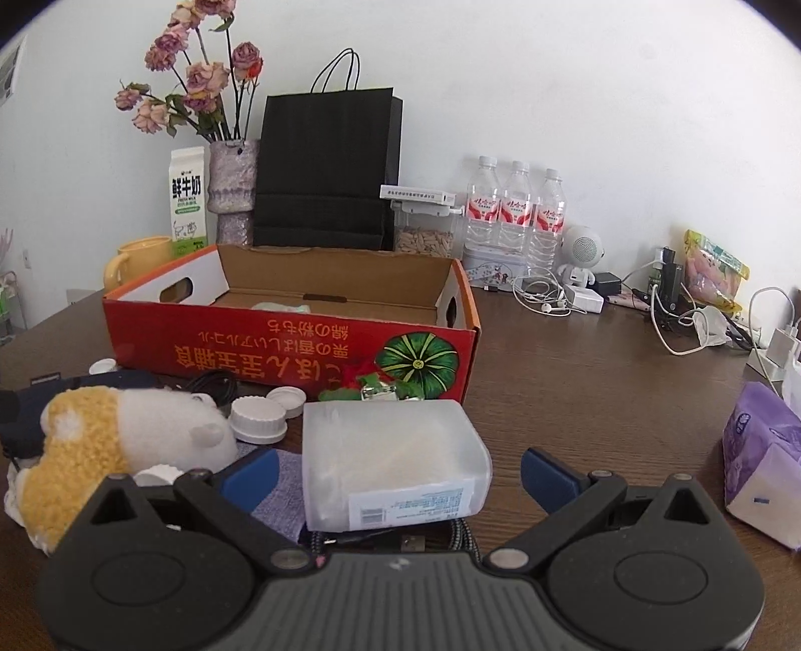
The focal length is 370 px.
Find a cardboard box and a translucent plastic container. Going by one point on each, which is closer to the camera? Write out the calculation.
Cardboard box: pixel (210, 324), depth ≈ 25.2 cm
Translucent plastic container: pixel (407, 462), depth ≈ 15.4 cm
Compare the depths: 15.4 < 25.2
Closer to the camera: translucent plastic container
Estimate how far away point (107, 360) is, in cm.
27.7
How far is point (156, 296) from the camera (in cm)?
32.8
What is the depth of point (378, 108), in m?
0.51
